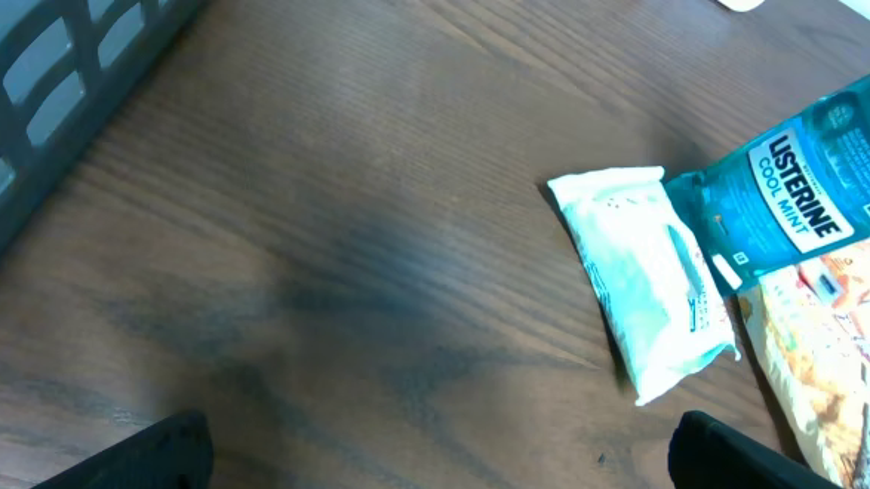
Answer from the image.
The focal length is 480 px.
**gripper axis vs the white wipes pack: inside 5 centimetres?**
no

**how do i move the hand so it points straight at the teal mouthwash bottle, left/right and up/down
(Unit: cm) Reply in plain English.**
The in-plane displacement between the gripper axis and the teal mouthwash bottle amounts to 17.2 centimetres to the right and 0.5 centimetres up.

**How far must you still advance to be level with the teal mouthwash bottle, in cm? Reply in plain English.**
Along where the gripper points, the separation between its tips and the teal mouthwash bottle is 14.6 centimetres.

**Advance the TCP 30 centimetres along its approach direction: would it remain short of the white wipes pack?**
no

